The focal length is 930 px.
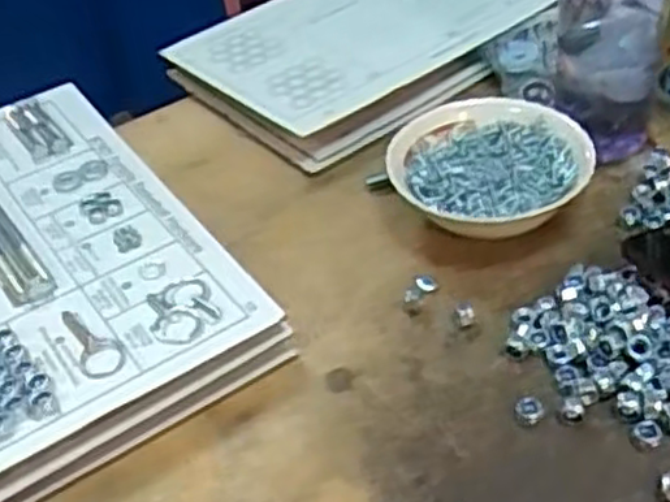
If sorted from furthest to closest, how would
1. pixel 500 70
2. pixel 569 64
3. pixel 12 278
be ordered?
pixel 500 70, pixel 569 64, pixel 12 278

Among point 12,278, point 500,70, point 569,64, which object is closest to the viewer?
point 12,278

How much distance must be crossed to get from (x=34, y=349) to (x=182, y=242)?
0.424 feet

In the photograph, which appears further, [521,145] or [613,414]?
[521,145]

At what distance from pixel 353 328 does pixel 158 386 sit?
143 millimetres

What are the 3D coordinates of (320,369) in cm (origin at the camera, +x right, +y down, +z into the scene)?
(-0.9, 7.9, 61.4)

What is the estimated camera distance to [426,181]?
68.9 cm

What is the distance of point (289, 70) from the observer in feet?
2.85

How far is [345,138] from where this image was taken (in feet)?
2.59

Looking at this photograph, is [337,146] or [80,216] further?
[337,146]

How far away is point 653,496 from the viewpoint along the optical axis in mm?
511

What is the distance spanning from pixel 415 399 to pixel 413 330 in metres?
0.06

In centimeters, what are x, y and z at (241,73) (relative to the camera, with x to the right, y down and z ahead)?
(-8.8, -16.7, 87.6)

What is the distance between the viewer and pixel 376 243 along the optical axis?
69.5 cm

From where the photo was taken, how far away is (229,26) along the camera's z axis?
922mm

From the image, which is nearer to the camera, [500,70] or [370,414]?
[370,414]

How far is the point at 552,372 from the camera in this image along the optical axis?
0.58 meters

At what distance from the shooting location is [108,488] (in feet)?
1.83

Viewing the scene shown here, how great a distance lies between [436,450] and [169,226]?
0.26 meters

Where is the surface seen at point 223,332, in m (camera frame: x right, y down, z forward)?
(-0.071, 0.052, 0.594)

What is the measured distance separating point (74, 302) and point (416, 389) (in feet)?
0.78

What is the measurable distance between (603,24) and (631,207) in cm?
16.1

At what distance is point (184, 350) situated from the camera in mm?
586
